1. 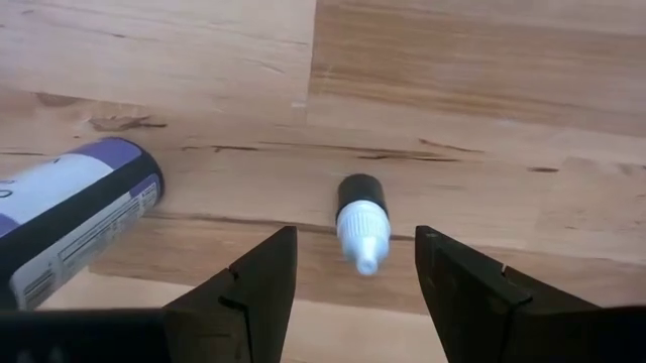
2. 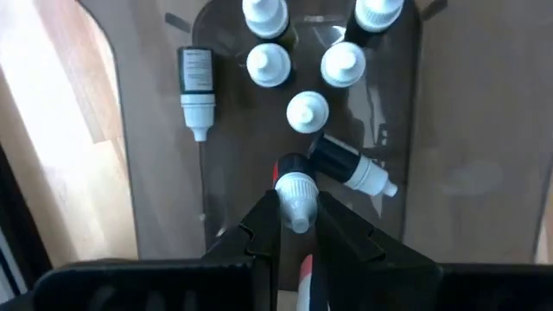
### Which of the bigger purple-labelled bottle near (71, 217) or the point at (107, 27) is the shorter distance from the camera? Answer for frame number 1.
bigger purple-labelled bottle near (71, 217)

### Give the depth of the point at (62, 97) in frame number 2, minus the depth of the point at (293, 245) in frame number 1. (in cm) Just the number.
8.5

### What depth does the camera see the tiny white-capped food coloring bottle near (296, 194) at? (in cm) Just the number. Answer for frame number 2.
10.0

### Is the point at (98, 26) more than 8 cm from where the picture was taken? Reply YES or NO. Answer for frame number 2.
YES.

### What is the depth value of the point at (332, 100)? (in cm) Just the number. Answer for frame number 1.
11.9

